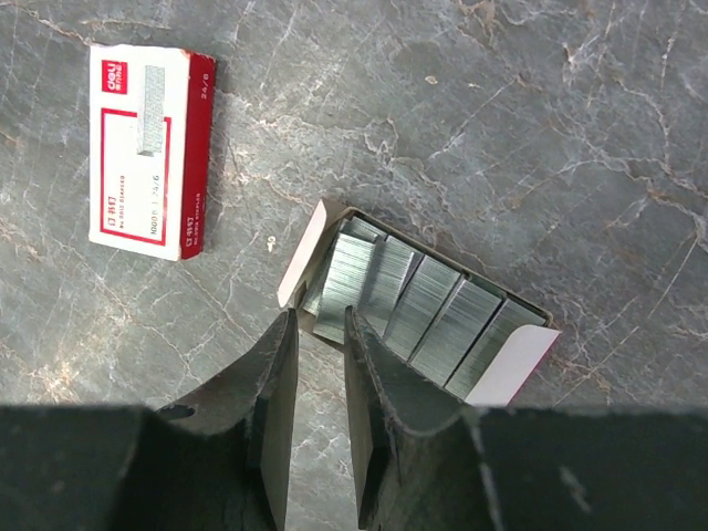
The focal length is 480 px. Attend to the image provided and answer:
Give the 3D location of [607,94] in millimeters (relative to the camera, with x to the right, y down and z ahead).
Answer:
(70, -47, 136)

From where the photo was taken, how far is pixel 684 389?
5.87 inches

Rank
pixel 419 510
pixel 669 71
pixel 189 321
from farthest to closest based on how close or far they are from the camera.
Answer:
pixel 189 321 > pixel 669 71 > pixel 419 510

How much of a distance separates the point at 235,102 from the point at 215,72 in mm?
11

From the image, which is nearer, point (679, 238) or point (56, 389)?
point (679, 238)

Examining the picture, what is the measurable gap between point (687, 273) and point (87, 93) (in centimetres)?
20.6

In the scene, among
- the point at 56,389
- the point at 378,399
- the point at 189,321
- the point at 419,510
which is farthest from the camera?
the point at 56,389

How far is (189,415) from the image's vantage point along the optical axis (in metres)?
0.070

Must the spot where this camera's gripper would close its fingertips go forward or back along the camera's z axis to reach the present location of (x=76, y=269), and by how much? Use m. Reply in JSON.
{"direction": "forward", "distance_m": 0.040}

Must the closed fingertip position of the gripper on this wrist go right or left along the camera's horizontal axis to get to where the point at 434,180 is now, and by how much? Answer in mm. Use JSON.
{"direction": "right", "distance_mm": 36}

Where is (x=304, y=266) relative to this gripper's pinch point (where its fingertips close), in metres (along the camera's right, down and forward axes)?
(-0.005, -0.017, 0.003)

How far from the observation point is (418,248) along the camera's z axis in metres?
0.153

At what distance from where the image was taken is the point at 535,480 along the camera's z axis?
0.103 ft

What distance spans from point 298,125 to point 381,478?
122mm

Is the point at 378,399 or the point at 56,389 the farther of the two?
the point at 56,389

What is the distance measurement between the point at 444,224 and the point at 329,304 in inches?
1.77

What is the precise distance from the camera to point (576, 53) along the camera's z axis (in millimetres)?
135

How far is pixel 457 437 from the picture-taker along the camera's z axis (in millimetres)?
39

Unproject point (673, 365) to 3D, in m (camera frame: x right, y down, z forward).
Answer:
(0.095, 0.030, 0.148)

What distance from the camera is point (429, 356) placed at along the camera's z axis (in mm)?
154

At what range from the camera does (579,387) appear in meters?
0.156

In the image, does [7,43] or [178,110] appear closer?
[178,110]

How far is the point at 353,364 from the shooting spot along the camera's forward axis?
0.107 meters

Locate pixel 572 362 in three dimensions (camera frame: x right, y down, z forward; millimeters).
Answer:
(69, 31, 154)

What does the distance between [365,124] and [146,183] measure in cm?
7.5

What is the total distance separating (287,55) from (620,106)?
9.9cm

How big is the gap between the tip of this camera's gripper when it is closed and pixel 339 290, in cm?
1.2
